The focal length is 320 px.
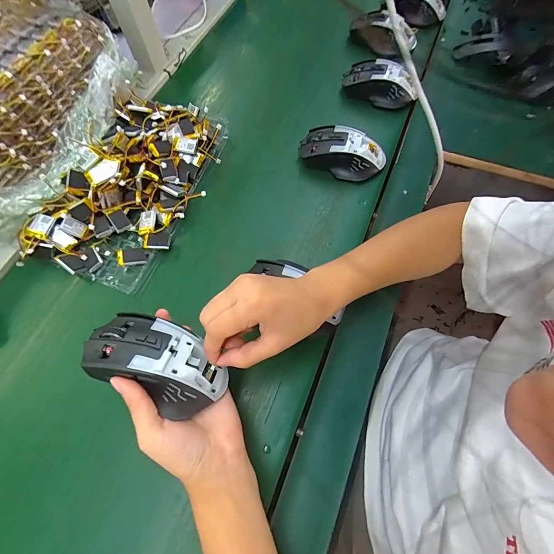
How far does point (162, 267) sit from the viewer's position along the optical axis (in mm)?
399

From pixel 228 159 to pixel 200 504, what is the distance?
398 millimetres

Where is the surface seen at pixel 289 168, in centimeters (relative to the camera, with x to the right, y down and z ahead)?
(1.8, -15.5, 45.5)

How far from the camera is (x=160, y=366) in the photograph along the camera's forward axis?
0.789 feet

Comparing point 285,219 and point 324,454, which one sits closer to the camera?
point 324,454

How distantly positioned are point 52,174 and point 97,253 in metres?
0.128

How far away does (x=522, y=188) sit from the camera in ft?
1.434

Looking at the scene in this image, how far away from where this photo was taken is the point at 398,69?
48.0cm

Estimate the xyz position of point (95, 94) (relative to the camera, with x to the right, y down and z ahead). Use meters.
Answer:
(-0.243, -0.244, 0.427)

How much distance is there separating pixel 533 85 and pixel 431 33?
203mm

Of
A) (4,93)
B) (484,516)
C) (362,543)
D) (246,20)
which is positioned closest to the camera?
(484,516)

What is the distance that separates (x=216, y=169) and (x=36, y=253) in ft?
0.814

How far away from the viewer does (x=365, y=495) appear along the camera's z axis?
433 millimetres

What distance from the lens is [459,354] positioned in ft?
1.466

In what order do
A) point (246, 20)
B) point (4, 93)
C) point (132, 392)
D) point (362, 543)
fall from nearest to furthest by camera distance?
point (132, 392) < point (4, 93) < point (362, 543) < point (246, 20)

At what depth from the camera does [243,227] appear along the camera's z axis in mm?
426

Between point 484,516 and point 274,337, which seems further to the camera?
point 484,516

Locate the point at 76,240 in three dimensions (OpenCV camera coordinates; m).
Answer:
(-0.252, -0.046, 0.400)

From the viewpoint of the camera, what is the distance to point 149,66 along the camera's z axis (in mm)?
528

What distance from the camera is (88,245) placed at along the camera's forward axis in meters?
0.408

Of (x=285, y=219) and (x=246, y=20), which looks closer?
(x=285, y=219)

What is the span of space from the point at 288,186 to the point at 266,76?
871 mm

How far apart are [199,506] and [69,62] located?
0.527 metres
